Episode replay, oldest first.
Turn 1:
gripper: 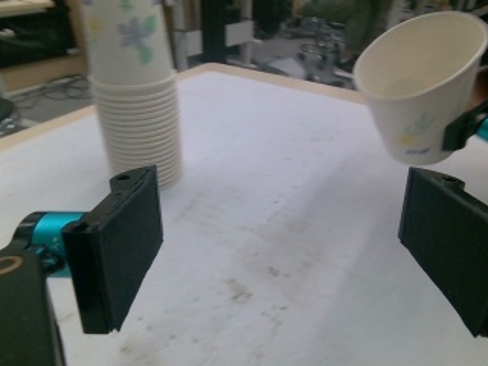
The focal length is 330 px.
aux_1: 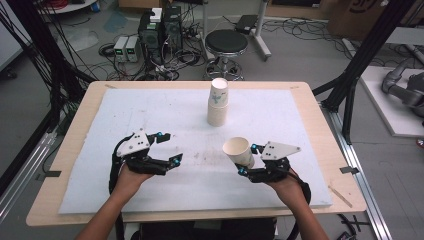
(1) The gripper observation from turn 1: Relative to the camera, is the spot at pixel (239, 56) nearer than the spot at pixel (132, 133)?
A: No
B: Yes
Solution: A
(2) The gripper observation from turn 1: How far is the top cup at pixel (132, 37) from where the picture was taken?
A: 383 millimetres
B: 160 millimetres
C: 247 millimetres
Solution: C
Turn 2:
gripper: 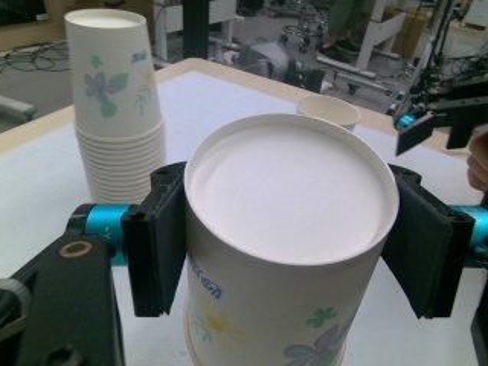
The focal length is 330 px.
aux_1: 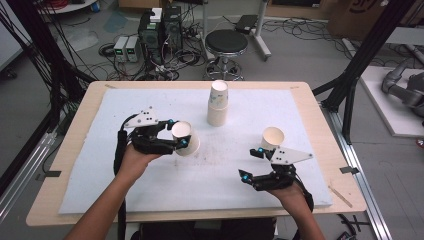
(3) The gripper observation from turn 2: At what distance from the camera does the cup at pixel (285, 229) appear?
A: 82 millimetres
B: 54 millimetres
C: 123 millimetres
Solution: A
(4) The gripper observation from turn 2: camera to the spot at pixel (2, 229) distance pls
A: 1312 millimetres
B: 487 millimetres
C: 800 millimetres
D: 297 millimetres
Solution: D
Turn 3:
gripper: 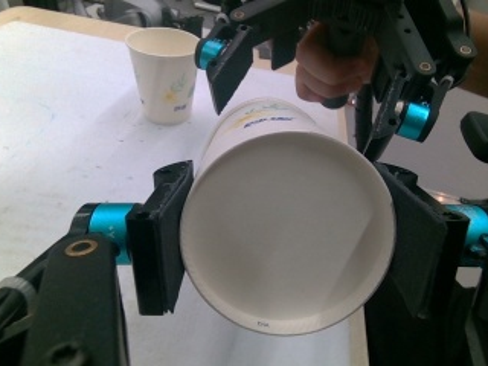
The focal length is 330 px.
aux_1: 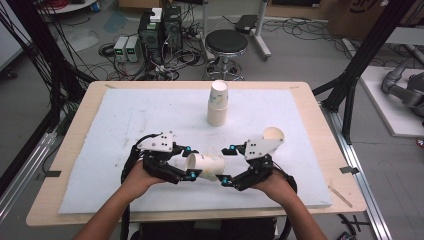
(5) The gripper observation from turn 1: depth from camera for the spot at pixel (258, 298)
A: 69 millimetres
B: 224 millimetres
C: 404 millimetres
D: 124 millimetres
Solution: B
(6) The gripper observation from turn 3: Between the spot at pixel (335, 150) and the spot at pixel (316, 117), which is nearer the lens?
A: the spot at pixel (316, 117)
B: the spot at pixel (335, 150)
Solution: B
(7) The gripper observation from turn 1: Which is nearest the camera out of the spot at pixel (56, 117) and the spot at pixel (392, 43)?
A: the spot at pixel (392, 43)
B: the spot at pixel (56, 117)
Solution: A
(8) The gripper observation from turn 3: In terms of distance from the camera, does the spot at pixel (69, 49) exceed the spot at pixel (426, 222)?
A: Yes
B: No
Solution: A
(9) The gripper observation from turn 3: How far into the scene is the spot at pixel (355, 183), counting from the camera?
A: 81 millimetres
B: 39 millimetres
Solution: A
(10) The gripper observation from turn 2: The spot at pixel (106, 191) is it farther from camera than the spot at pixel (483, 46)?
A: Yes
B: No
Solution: B
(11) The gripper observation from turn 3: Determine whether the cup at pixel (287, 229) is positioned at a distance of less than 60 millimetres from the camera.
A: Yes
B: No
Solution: B
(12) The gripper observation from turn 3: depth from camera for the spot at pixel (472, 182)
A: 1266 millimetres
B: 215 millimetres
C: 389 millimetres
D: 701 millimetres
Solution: A
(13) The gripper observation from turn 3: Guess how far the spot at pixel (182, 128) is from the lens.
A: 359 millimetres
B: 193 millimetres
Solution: A
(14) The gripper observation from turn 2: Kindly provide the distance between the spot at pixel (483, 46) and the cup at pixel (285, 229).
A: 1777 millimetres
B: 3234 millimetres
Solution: B
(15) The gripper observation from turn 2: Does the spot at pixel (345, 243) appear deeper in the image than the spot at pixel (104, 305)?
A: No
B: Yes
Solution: B
